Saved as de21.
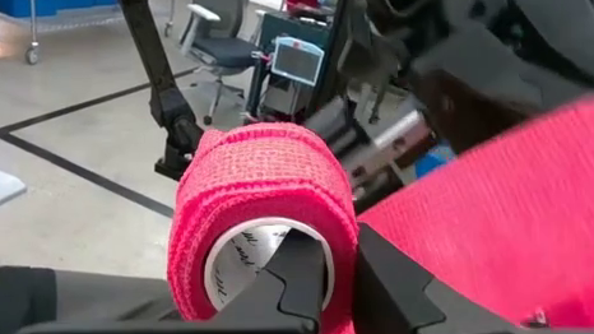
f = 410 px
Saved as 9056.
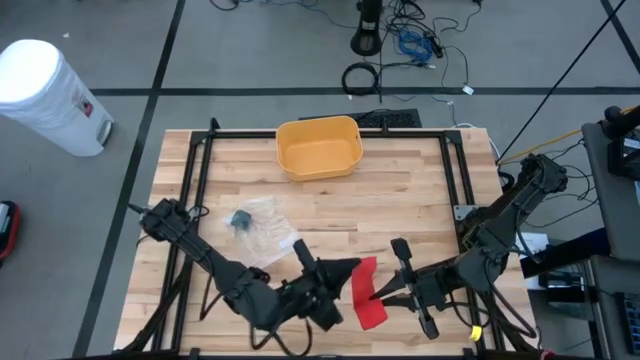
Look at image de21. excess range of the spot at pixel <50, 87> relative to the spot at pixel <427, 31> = 8.9 feet.
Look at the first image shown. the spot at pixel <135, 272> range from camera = 5.5 feet.
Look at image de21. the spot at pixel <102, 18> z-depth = 12.4 feet.
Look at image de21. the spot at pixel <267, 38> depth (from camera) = 8.4 feet.
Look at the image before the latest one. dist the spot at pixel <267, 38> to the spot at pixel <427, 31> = 8.3 feet.
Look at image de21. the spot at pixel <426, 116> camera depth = 0.5 feet.
